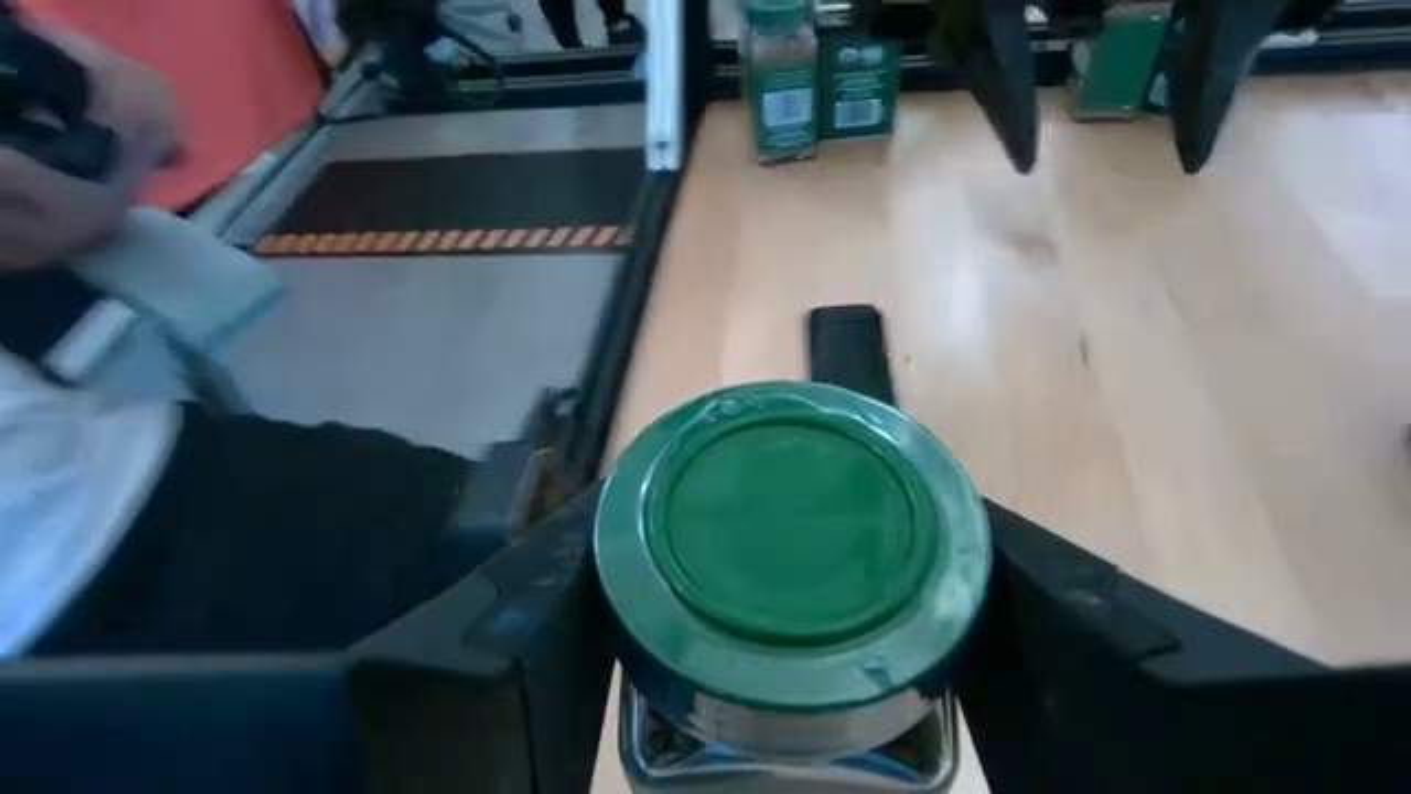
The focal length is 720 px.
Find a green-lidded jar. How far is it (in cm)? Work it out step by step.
Pixel: (777, 36)
Opposite edges: (744, 81), (816, 81)
Size in pixels = 816 - 744 = 72 px
Actual size ≈ 4.8 cm
Distance from the camera = focal length × actual size / size in pixels = 720 × 4.8 / 72 = 48.0 cm
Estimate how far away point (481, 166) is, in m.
0.571
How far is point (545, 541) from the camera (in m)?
0.082
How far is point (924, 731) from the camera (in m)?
0.083
